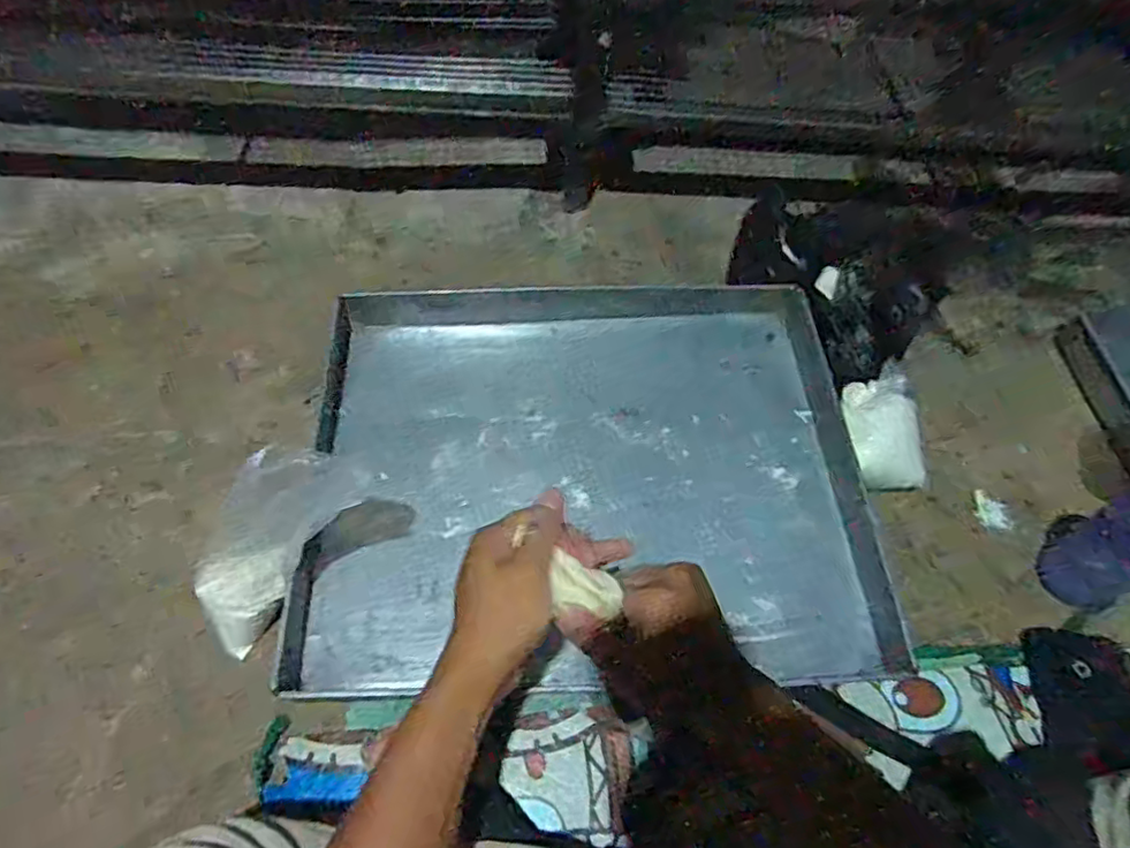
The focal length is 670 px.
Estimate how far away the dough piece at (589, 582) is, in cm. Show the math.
Edge pixels: (550, 591), (624, 591)
Real span ≈ 4.6 cm
Span in pixels = 624 − 550 = 74 px
Depth = focal length × real span ÷ span in pixels = 670 × 4.6 ÷ 74 = 41.6 cm
